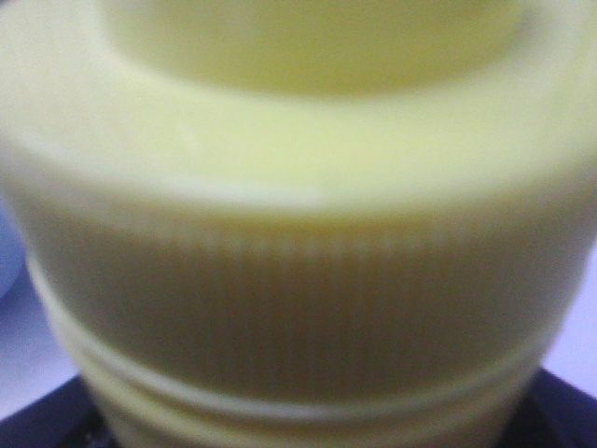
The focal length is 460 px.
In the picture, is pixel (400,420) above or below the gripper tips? below
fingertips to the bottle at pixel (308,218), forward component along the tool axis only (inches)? 2.8
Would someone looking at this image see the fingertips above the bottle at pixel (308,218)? no
